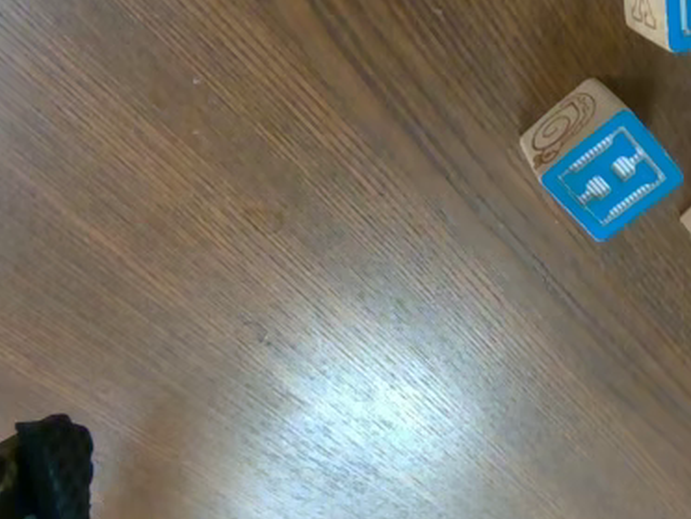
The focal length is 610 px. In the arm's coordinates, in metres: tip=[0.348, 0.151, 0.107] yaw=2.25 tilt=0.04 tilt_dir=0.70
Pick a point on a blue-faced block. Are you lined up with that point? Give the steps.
Blue-faced block: at (606, 162)
Where the gripper would land: (385, 166)
Gap right in the picture ≈ 0.060 m
Gap up in the picture ≈ 0.015 m
Picture right, in the arm's axes = (cos(yaw), sin(yaw)) = (cos(2.25), sin(2.25)) = (-0.628, 0.778)
Picture up, in the arm's axes = (-sin(yaw), cos(yaw)) = (-0.778, -0.628)
Move = gap right × picture right + gap up × picture up = 0.060 × (-0.628, 0.778) + 0.015 × (-0.778, -0.628) = (-0.049, 0.037) m
Target = tip + move = (0.348, 0.151) + (-0.049, 0.037) = (0.299, 0.188) m
Distance to move = √((-0.049)² + 0.037²) = 0.061 m
Lined up (within 0.02 m)? 0.061 ≥ 0.02, so no
